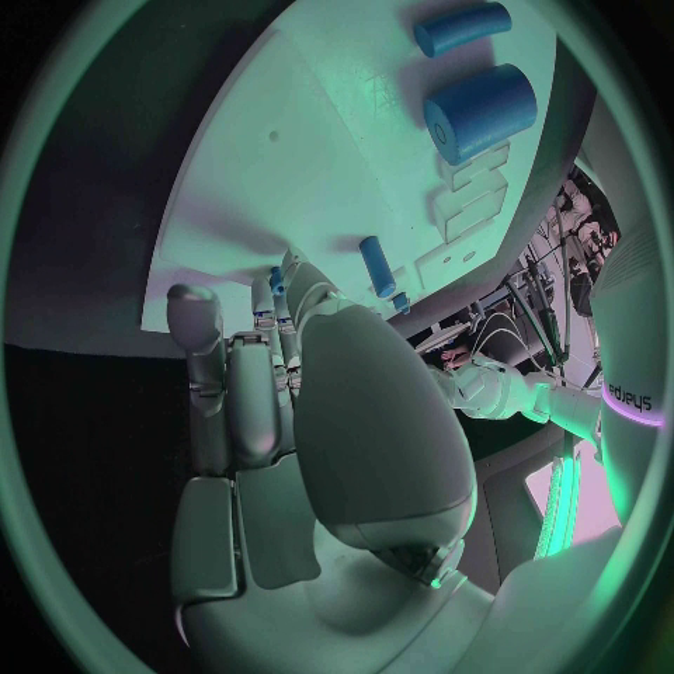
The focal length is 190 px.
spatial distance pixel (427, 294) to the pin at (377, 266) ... 10 inches
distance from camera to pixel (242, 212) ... 3 inches
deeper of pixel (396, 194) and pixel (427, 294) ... Pixel (427, 294)
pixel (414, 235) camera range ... 7 inches
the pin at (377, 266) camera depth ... 5 inches
